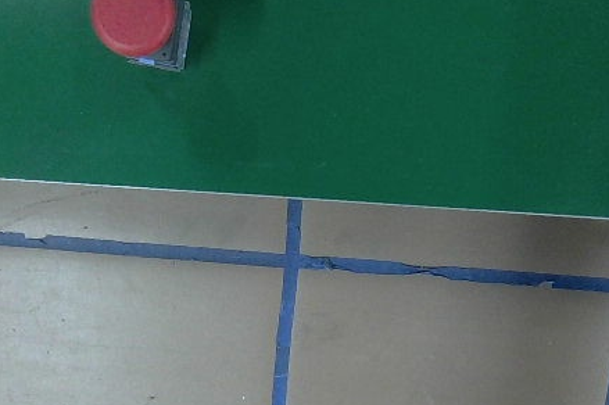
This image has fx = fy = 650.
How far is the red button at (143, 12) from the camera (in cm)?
29.8
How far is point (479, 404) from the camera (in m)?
0.465
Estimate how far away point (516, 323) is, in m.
0.453
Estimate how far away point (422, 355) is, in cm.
46.0
